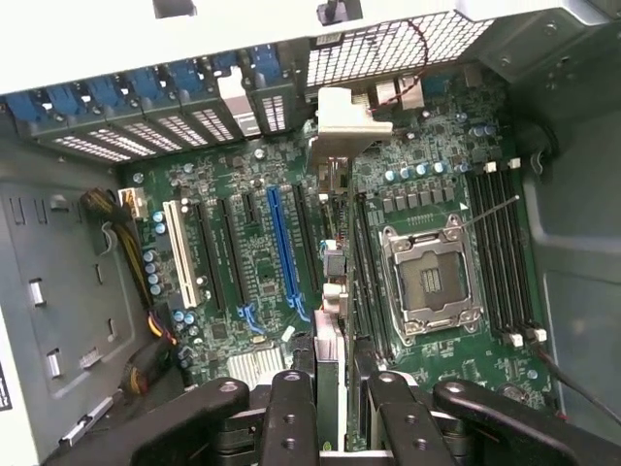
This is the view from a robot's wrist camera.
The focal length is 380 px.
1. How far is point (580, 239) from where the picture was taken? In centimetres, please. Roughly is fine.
27 cm.
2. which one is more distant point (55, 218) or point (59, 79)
Point (55, 218).
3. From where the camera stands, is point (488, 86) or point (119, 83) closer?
Point (119, 83).
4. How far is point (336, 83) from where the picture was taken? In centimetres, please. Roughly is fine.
27 cm.
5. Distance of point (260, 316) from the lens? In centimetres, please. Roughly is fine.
32 cm.
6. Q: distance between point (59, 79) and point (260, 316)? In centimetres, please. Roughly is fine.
21 cm.
